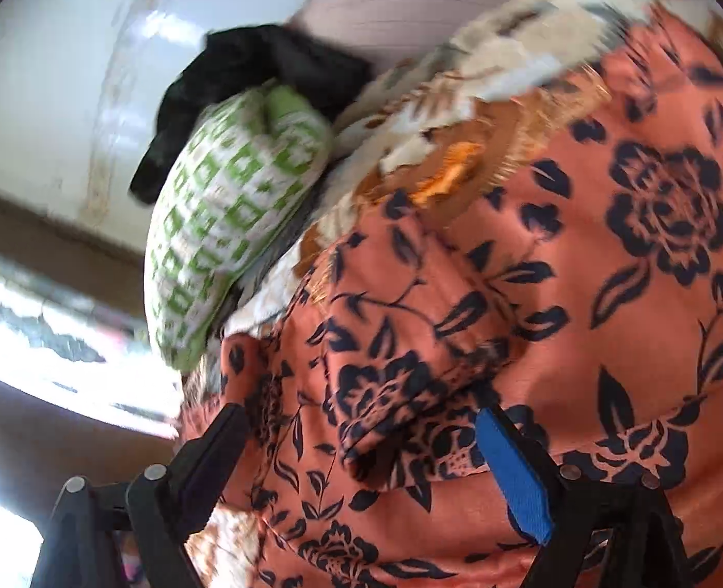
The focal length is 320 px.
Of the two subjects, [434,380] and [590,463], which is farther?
[434,380]

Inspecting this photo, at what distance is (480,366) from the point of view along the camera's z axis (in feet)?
0.392

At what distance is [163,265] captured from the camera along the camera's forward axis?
0.402 meters

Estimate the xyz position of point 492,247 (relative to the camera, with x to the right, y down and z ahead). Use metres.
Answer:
(0.064, -0.023, 0.144)

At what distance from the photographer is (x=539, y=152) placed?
0.144 m

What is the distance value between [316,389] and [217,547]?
0.983 feet

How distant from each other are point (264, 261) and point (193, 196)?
14.0 cm

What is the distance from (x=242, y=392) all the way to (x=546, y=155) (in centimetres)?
29.7

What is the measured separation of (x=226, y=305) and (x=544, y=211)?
0.482 m

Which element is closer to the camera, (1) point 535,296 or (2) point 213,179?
(1) point 535,296

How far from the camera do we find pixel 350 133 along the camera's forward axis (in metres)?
0.370

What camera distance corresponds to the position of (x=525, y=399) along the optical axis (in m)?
0.106

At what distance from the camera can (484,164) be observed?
0.588ft

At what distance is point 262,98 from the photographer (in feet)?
1.298

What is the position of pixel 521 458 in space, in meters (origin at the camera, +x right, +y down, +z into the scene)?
(0.044, 0.044, 0.070)

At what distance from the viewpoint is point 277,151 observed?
1.012 feet

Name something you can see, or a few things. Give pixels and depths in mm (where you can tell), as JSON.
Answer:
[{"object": "garment", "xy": [585, 314], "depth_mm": 98}, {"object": "blanket", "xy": [508, 41]}]

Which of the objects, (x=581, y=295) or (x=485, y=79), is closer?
(x=581, y=295)
